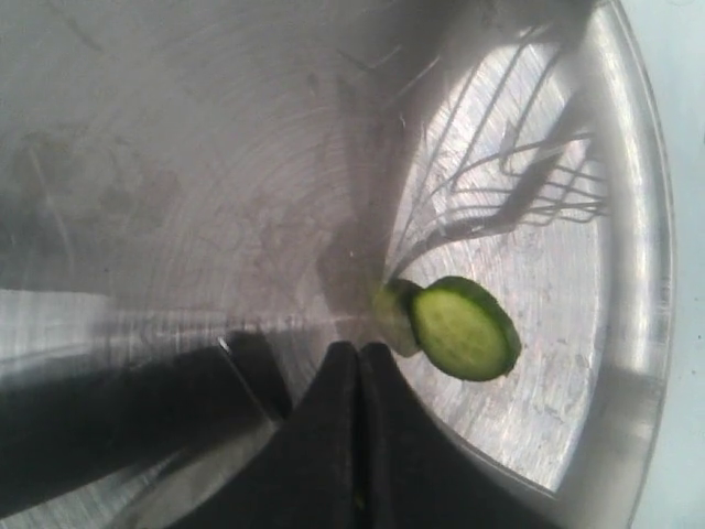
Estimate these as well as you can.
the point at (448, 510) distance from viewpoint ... 6 centimeters
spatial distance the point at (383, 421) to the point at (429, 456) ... 1 centimeter
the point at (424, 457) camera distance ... 7 centimeters
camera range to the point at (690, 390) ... 23 centimeters
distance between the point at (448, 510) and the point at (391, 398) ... 3 centimeters
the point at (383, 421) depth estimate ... 8 centimeters
